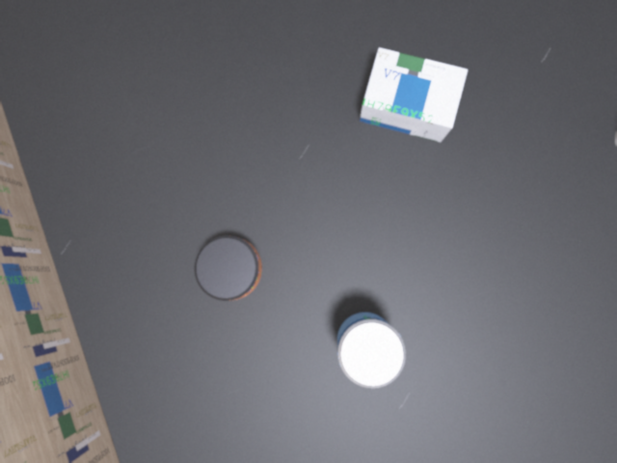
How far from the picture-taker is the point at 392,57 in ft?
1.930

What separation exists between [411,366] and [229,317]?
0.818ft

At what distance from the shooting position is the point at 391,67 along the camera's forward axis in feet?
1.927

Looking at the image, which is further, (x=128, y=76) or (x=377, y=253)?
(x=128, y=76)

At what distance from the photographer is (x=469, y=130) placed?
639 millimetres

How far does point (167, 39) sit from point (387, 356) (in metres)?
0.532

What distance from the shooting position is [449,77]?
0.582m

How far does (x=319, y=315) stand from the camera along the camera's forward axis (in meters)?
0.626

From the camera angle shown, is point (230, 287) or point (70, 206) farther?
point (70, 206)

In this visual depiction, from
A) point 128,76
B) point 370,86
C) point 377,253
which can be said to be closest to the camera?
point 370,86

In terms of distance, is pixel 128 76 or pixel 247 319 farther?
pixel 128 76

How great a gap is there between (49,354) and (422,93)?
0.690 meters

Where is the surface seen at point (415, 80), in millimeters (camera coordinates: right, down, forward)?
(133, -189, 584)

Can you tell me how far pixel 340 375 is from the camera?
0.617 metres

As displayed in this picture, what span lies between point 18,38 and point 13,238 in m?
0.315

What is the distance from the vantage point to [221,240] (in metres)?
0.607

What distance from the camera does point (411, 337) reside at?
61.7cm

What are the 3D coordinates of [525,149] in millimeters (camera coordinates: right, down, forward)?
(295, -112, 633)

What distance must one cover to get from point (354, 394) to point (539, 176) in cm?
38.3

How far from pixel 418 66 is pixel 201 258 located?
0.368m

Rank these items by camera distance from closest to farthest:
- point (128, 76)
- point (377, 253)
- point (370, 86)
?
1. point (370, 86)
2. point (377, 253)
3. point (128, 76)

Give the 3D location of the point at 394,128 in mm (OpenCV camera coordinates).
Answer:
(118, -140, 637)

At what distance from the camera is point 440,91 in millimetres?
581
